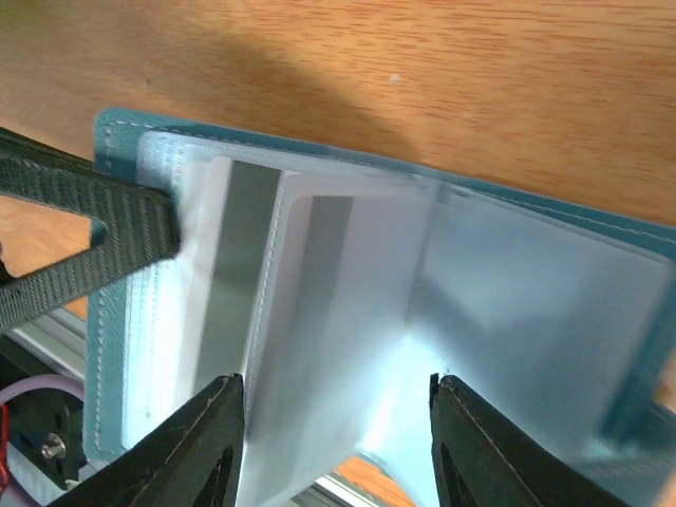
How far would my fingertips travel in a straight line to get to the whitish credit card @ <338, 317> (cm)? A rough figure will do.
approx. 2 centimeters

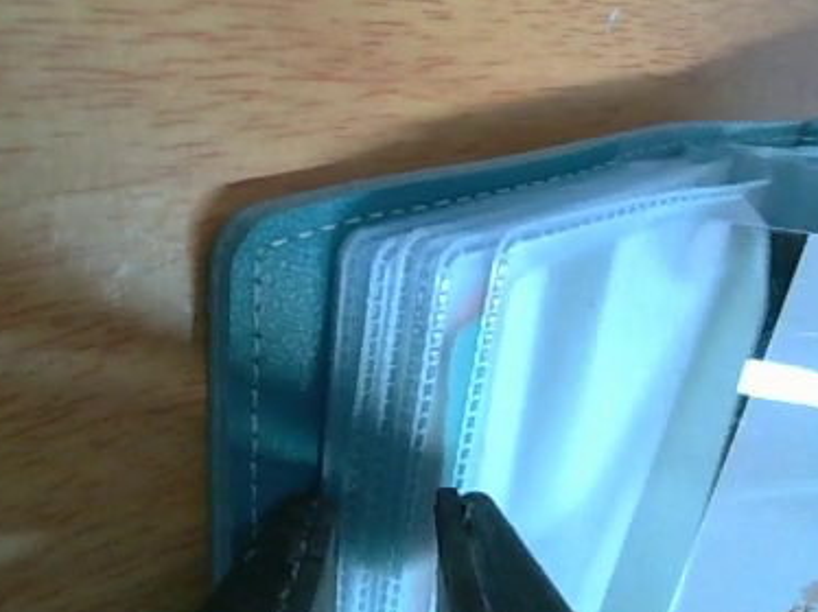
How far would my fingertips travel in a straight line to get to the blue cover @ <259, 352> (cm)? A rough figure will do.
approx. 3 centimeters

